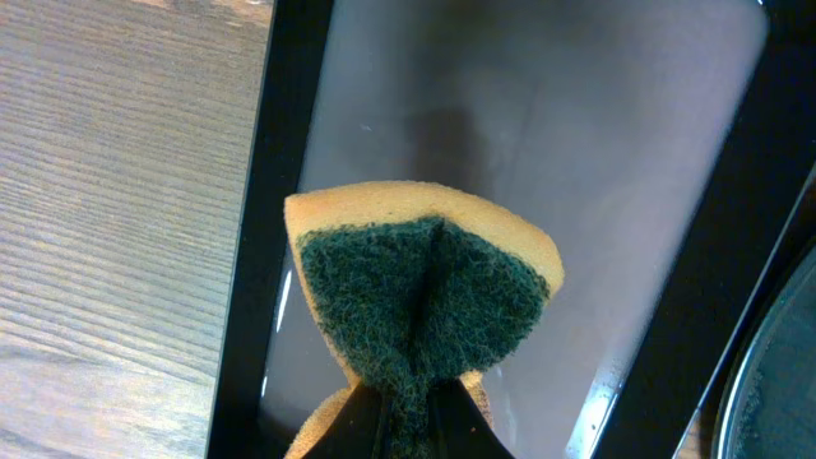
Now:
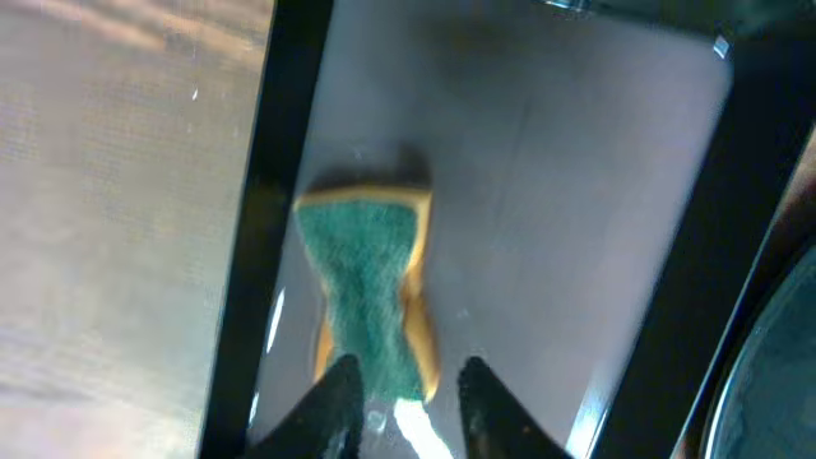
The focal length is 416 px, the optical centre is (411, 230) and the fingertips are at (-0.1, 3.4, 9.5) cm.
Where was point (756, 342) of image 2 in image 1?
[779, 314]
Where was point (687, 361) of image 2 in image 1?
[709, 326]
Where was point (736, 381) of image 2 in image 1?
[754, 357]
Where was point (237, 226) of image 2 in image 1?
[244, 208]
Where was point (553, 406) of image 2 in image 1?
[566, 383]
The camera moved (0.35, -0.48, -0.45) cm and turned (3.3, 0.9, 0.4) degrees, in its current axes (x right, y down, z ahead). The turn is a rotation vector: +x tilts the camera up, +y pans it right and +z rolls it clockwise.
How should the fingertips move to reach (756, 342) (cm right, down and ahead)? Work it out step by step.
Same point in image 1: (779, 314)
Lens distortion: small
With the camera's turn undone = (779, 314) rotated by (-3.3, -0.9, -0.4) degrees = (773, 335)
Disparity in x = 773 - 756 = 17 px
Pixels from centre = 773 - 411 = 362 px
Depth = (focal length * move right - pixels from centre * move ahead) / disparity = (416 * 0.35 - 362 * (-0.45)) / 17 = (145.6 - (-162.9)) / 17 = 308.5 / 17 = 18.1 cm
Right of the camera ~ 15.2 cm
Down from the camera ~ 5.0 cm
From the fingertips = (right, down, depth) - fingertips = (15.2, 5.0, 18.1) - (-0.1, 3.4, 9.5) = (15.3, 1.6, 8.6) cm
Would the fingertips close on that exact spot? no
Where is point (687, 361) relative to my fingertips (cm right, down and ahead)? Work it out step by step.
Same point in image 1: (709, 326)
Lens distortion: small
With the camera's turn undone = (709, 326) rotated by (-3.3, -0.9, -0.4) degrees = (704, 348)
Disparity in x = 704 - 687 = 17 px
Pixels from centre = 704 - 411 = 293 px
Depth = (focal length * move right - pixels from centre * move ahead) / disparity = (416 * 0.35 - 293 * (-0.45)) / 17 = (145.6 - (-131.85)) / 17 = 277.45 / 17 = 16.3 cm
Right of the camera ~ 11.0 cm
Down from the camera ~ 5.3 cm
From the fingertips = (right, down, depth) - fingertips = (11.0, 5.3, 16.3) - (-0.1, 3.4, 9.5) = (11.1, 1.9, 6.8) cm
Would the fingertips close on that exact spot? no
